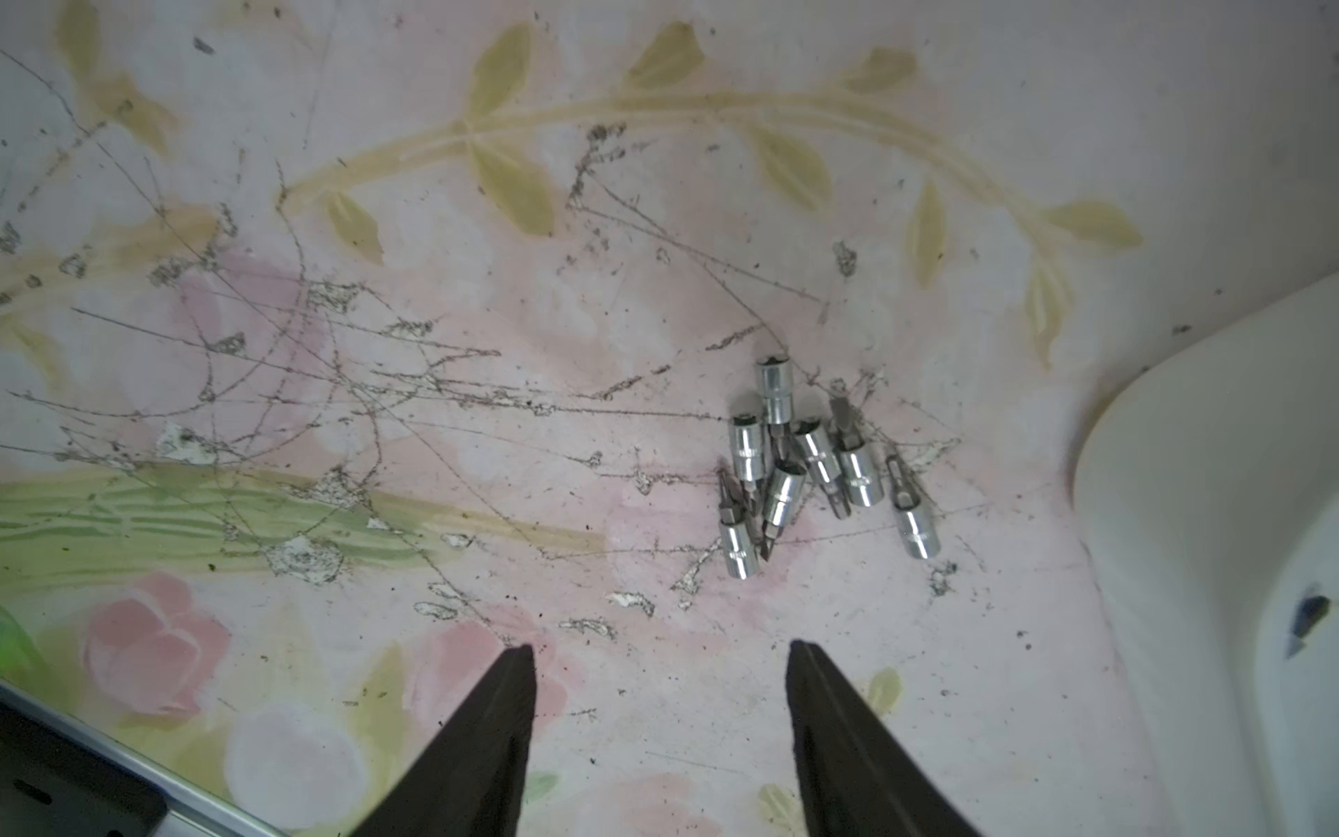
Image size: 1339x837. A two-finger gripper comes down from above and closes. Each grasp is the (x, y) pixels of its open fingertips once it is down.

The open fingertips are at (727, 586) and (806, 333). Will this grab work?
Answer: Yes

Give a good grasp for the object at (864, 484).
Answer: [[730, 338], [842, 543]]

